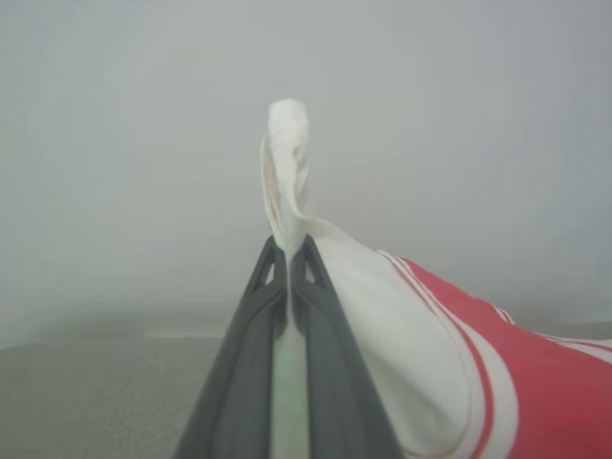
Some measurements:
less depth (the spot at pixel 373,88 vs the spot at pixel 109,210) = spot at pixel 373,88
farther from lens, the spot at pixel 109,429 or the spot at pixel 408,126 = spot at pixel 408,126
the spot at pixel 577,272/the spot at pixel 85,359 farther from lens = spot at pixel 577,272
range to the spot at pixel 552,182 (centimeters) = 47.7
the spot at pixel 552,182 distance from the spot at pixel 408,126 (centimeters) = 26.0
